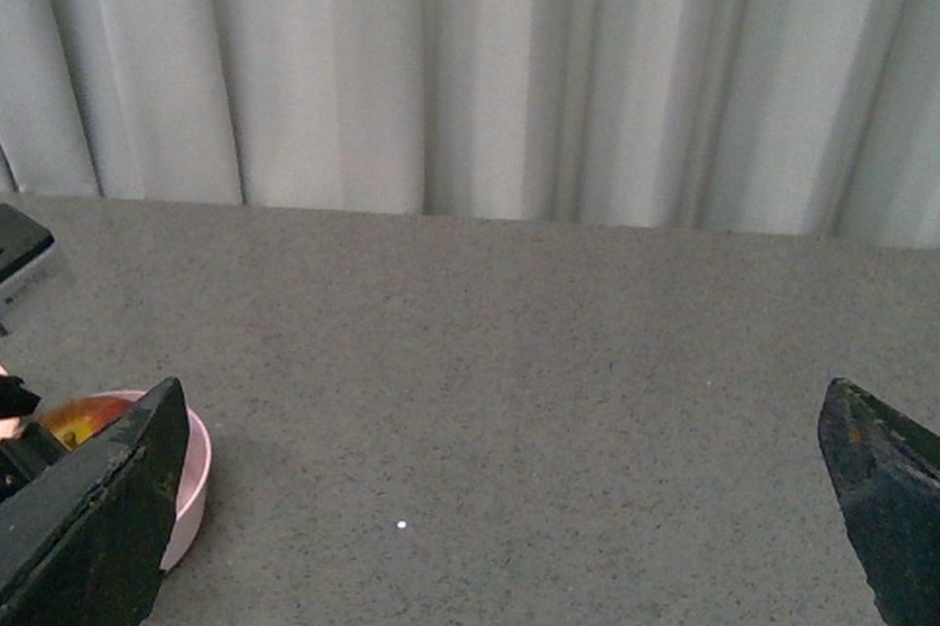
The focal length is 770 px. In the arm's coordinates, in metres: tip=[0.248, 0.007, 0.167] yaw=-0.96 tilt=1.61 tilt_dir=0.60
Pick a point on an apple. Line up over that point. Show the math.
Apple: pixel (72, 423)
Where the gripper would land: below the image
Error right in the image: about -0.213 m
Error up in the image: about 0.254 m
Image right, in the arm's axes = (cos(yaw), sin(yaw)) = (cos(-0.96), sin(-0.96)) = (0.574, -0.819)
Image up, in the arm's axes = (-sin(yaw), cos(yaw)) = (0.819, 0.574)
Move = error right * image right + error up * image up = -0.213 * (0.574, -0.819) + 0.254 * (0.819, 0.574) = (0.086, 0.320) m
New position = tip + move = (0.248, 0.007) + (0.086, 0.320) = (0.334, 0.327) m
Length of the move = sqrt(0.086^2 + 0.320^2) = 0.331 m
Lined up before the move (within 0.02 m)? 0.331 >= 0.02, so no
